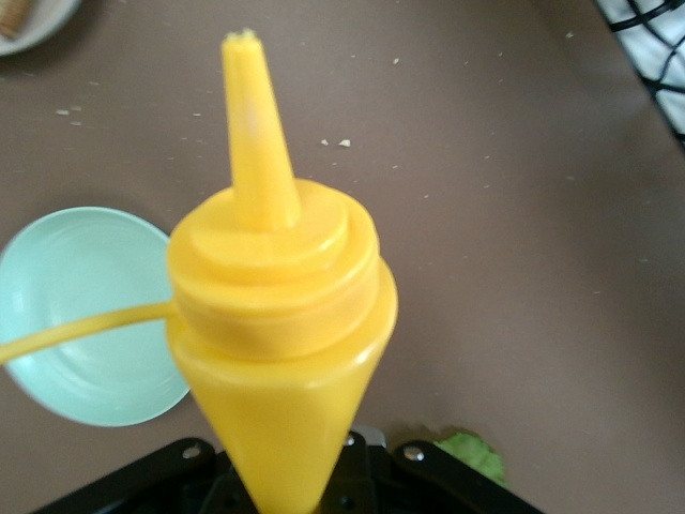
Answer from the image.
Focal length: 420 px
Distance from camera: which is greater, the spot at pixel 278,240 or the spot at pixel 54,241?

the spot at pixel 54,241

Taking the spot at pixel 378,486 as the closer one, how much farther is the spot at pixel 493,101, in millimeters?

244 millimeters

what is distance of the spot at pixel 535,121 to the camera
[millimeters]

344 millimeters

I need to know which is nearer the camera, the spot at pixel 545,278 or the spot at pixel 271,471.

the spot at pixel 271,471

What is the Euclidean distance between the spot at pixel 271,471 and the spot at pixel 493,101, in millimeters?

344 millimeters

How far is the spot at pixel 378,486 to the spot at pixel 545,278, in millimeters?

314 millimeters

